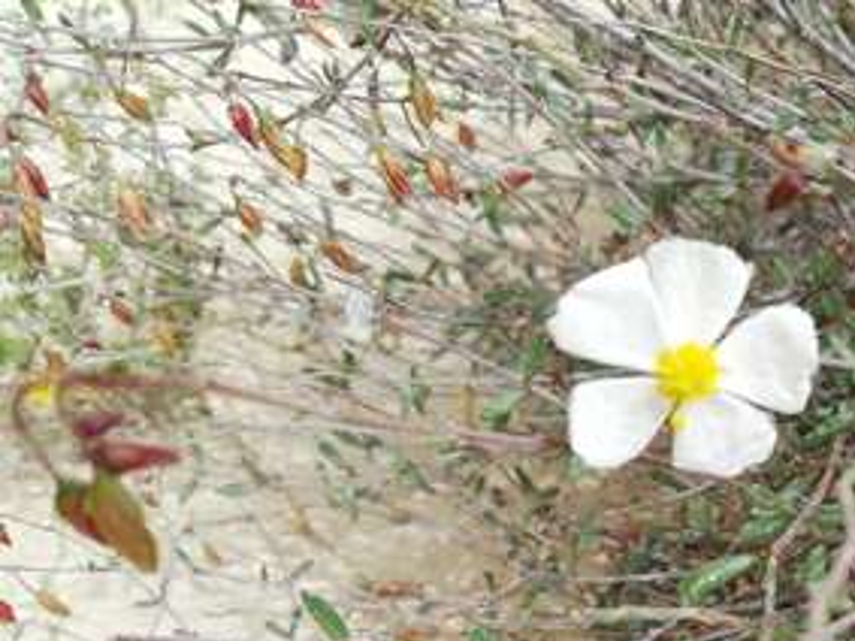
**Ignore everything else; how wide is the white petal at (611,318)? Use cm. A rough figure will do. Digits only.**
1

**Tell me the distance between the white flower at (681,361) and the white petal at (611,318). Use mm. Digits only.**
9

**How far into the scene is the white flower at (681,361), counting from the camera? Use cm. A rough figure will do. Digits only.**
24

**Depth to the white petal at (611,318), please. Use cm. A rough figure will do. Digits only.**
24

